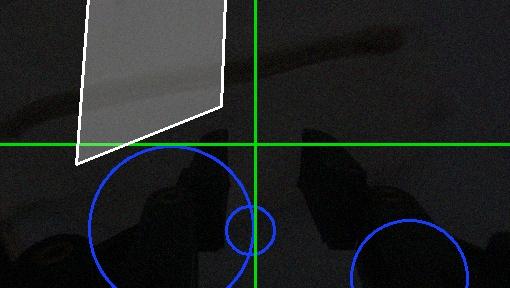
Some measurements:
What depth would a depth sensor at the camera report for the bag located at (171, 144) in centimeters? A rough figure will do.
16

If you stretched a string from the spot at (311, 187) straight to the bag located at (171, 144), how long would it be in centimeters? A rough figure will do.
10

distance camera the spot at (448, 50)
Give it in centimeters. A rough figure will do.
21

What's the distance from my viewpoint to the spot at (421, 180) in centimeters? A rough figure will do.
17

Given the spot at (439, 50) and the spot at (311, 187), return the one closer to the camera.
spot at (311, 187)

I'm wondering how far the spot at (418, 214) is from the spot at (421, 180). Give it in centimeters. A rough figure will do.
12

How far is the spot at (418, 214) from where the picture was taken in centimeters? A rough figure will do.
6

